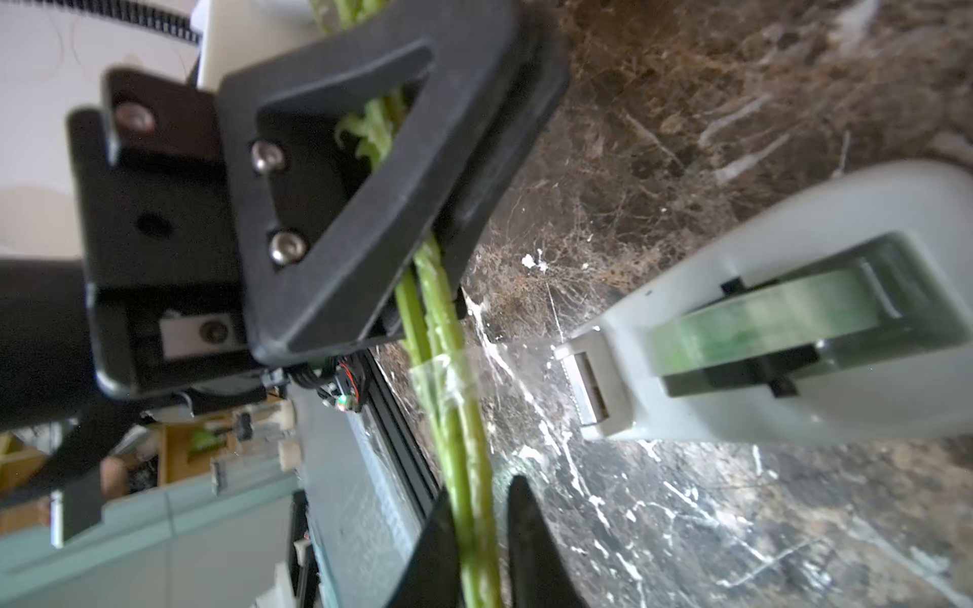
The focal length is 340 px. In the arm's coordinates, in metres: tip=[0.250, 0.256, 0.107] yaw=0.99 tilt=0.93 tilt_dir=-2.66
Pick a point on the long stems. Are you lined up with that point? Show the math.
Long stems: pixel (458, 448)
Spot straight below the gripper: (648, 411)
Offset right in the image ≈ 0.010 m, after correcting for the viewing angle (in raw pixels, the point is left of the landing spot)
Offset up in the image ≈ 0.022 m, after correcting for the viewing angle (in raw pixels, the point is below the landing spot)
Image right, in the arm's axes = (cos(yaw), sin(yaw)) = (cos(0.99), sin(0.99)) = (0.549, 0.836)
Image up, in the arm's axes = (-sin(yaw), cos(yaw)) = (-0.836, 0.549)
Move = offset right * image right + offset up * image up = 0.010 * (0.549, 0.836) + 0.022 * (-0.836, 0.549) = (-0.013, 0.020) m
New position = tip + move = (0.250, 0.256) + (-0.013, 0.020) = (0.237, 0.276) m
Distance to move = sqrt((-0.013)^2 + 0.020^2) = 0.024 m
Lined up (within 0.02 m)? 0.024 >= 0.02, so no
